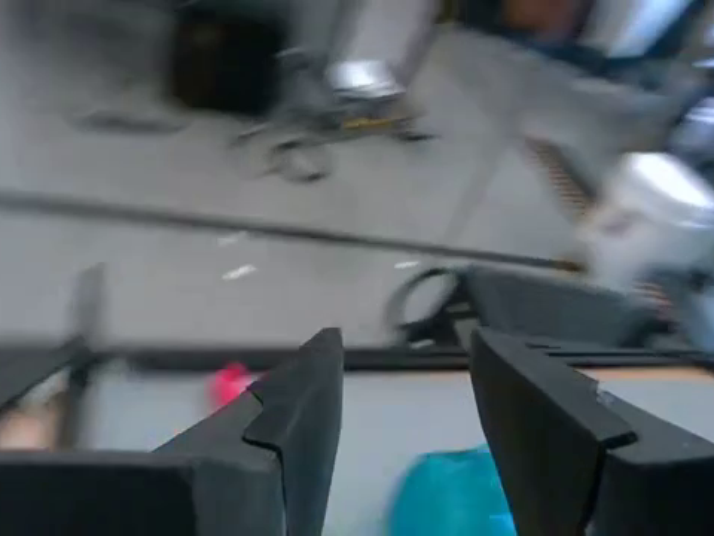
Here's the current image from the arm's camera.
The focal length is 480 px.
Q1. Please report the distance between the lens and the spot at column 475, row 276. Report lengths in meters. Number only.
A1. 1.161

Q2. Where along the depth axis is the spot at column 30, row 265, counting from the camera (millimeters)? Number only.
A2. 1376

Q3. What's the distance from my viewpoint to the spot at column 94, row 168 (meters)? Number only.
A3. 1.738

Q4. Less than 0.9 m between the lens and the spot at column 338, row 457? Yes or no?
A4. Yes

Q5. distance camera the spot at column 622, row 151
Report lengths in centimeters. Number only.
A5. 423.6

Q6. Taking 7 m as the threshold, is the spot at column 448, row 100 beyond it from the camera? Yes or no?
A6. No

